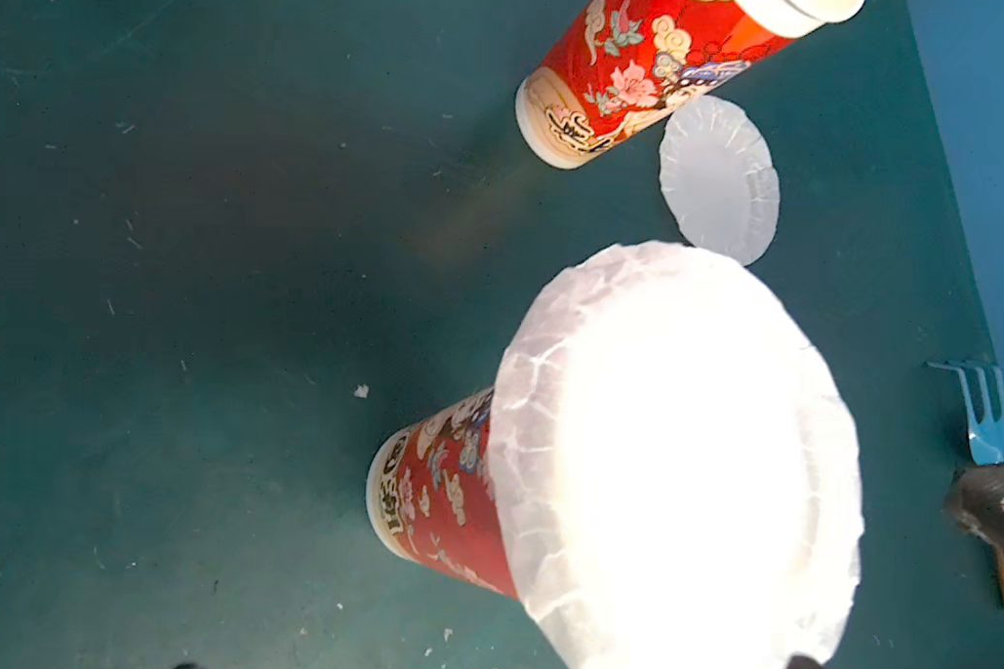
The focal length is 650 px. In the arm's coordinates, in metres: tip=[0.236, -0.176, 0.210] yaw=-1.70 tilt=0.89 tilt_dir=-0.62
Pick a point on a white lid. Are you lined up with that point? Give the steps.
White lid: pixel (671, 455)
Where the gripper would land if it went straight down: (238, 559)
Error right in the image ~ 0.065 m
Error up in the image ~ 0.031 m
Image right, in the arm's axes = (cos(yaw), sin(yaw)) = (cos(-1.70), sin(-1.70)) = (-0.129, -0.992)
Image up, in the arm's axes = (-sin(yaw), cos(yaw)) = (0.992, -0.129)
Move = error right * image right + error up * image up = 0.065 * (-0.129, -0.992) + 0.031 * (0.992, -0.129) = (0.022, -0.068) m
Target = tip + move = (0.236, -0.176) + (0.022, -0.068) = (0.258, -0.244) m
Distance to move = sqrt(0.022**2 + (-0.068)**2) = 0.071 m
Lined up (within 0.02 m)? 0.071 >= 0.02, so no
